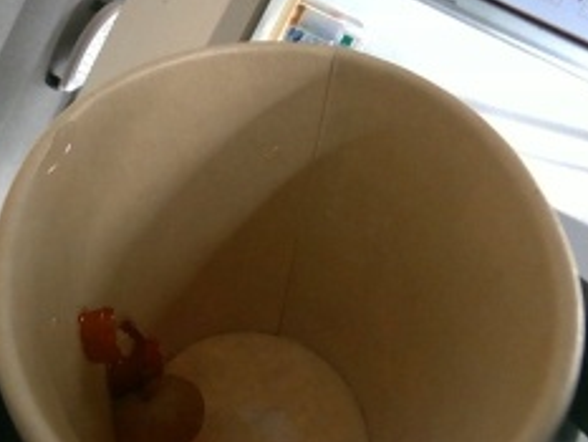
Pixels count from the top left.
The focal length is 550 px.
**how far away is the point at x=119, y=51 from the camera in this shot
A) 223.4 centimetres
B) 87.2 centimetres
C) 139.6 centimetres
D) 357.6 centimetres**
C)

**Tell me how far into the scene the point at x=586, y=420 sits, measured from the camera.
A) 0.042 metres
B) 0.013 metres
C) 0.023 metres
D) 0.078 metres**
D)

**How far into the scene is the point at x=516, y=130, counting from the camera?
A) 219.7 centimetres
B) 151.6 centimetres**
B)

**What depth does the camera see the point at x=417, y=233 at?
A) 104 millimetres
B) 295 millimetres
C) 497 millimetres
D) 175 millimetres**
A)

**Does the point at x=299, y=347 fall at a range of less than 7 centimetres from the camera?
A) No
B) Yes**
A)

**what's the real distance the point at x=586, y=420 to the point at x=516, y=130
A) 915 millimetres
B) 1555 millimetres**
B)

